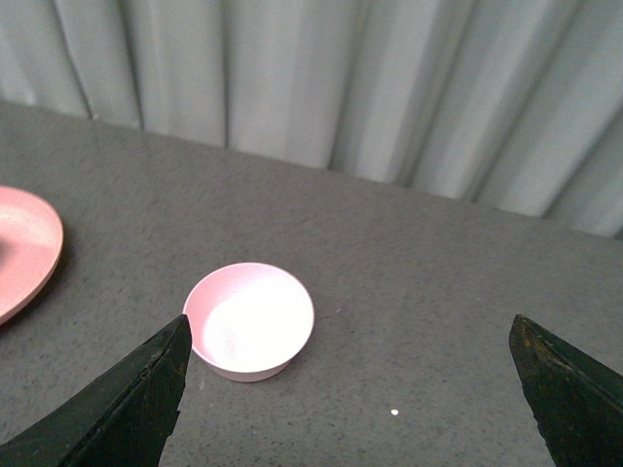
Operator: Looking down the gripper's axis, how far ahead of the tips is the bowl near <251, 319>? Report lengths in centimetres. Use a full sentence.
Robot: In the pointing direction, the distance still to close between the jaws and the bowl near <251, 319> is 23.4 centimetres.
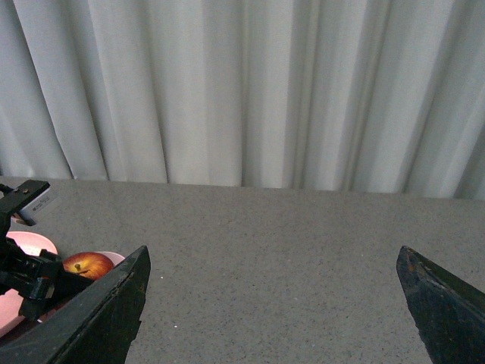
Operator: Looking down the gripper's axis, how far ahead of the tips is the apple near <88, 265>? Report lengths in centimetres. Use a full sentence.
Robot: In the pointing direction, the distance still to close between the jaws and the apple near <88, 265> is 22.3 centimetres.
